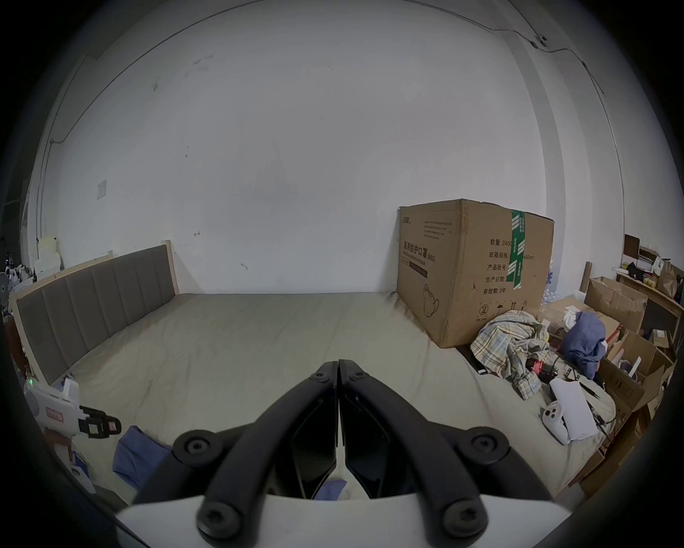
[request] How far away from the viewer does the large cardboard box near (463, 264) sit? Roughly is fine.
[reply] about 55 cm
